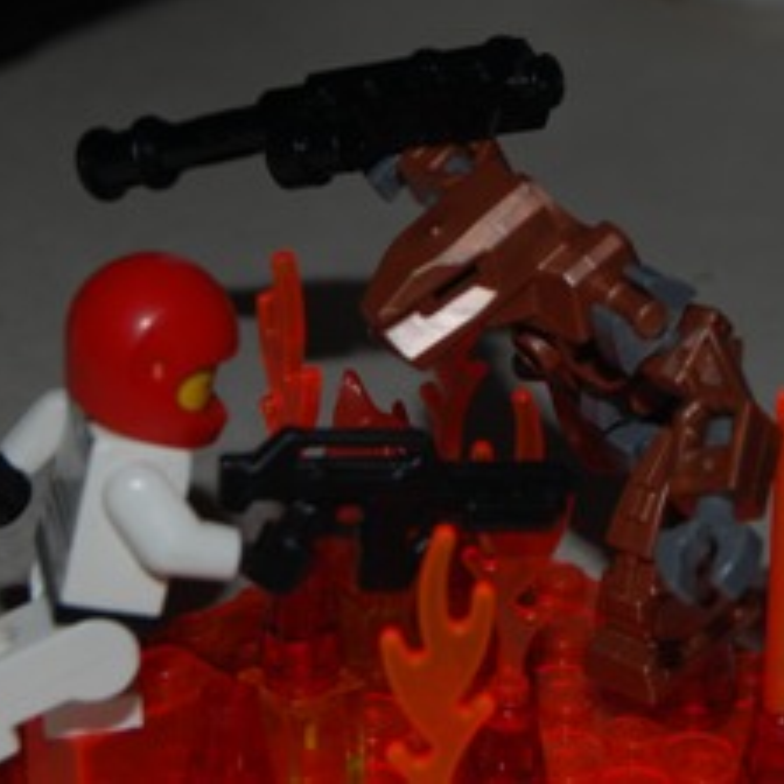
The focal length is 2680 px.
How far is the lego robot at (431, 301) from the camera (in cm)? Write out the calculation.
Opposite edges: (86, 130), (668, 699)
Actual size ≈ 6.9 cm
Size in the image = √((668 − 86)² + (699 − 130)²) = 814 px
Depth = focal length × actual size ÷ size in the image = 2680 × 6.9 ÷ 814 = 22.7 cm
